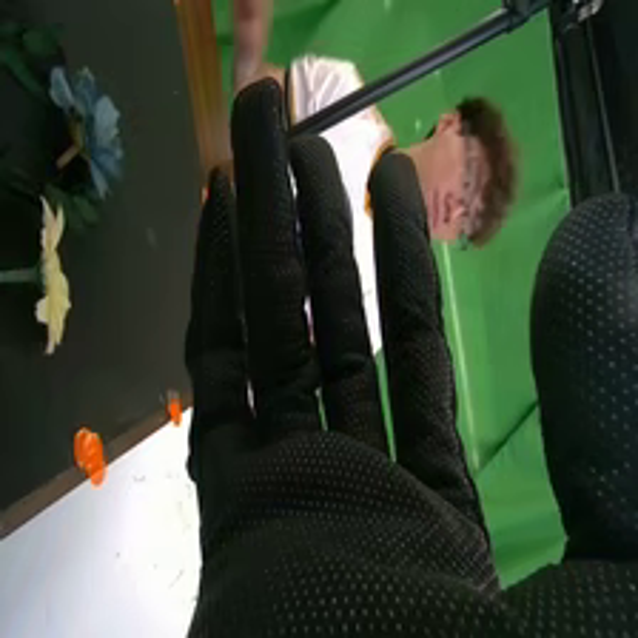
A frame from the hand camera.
Prompt: Can you tell how far pixel x=497, y=420 is from the camera?
Options: 4.3 feet | 2.1 feet | 8.7 feet | 1.1 feet
Response: 4.3 feet

Prompt: Distance of pixel x=112, y=246 from the lens?
Options: 1.9 feet | 3.0 feet | 0.7 feet | 1.2 feet
Response: 0.7 feet

Prompt: Calculate the distance from pixel x=562, y=212 to pixel x=66, y=64.
Options: 5.1 feet | 0.5 feet | 1.1 feet | 2.3 feet
Response: 5.1 feet

Prompt: Tell me how far into the scene pixel x=616, y=123 sits, measured from the camera.
Options: 11.3 feet | 6.9 feet
Response: 6.9 feet

Prompt: What is the depth value of pixel x=562, y=212?
Options: 2.8 feet | 1.9 feet | 4.1 feet | 6.1 feet
Response: 4.1 feet

Prompt: Quick one: pixel x=459, y=297 or pixel x=175, y=132, which is farther out from the camera?
Options: pixel x=459, y=297 | pixel x=175, y=132
Response: pixel x=459, y=297

